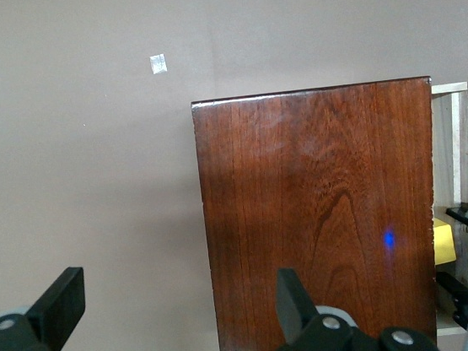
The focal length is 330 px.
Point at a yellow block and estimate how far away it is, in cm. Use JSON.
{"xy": [444, 247], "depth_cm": 40.8}
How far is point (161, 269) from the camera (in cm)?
60.1
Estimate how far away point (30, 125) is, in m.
0.573
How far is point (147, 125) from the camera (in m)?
0.568
